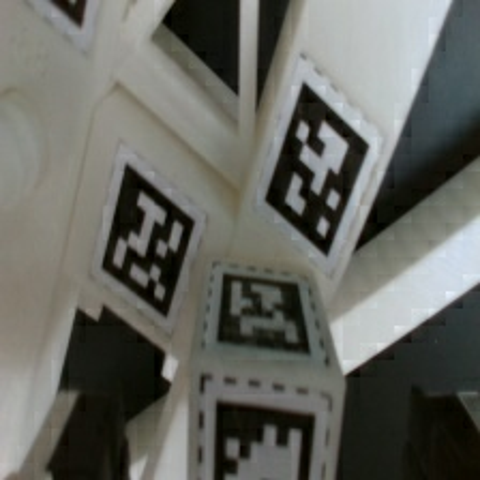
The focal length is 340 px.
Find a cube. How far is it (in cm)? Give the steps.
Location: (268, 384)
Edge pixels: (191, 370), (339, 374)
Size in the image = √((339 − 191)² + (374 − 370)²) = 148 px
True size ≈ 2.9 cm
Distance = focal length × true size ÷ size in the image = 340 × 2.9 ÷ 148 = 6.7 cm
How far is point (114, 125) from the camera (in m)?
0.088
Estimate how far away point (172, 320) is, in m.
0.099
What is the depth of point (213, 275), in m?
0.088
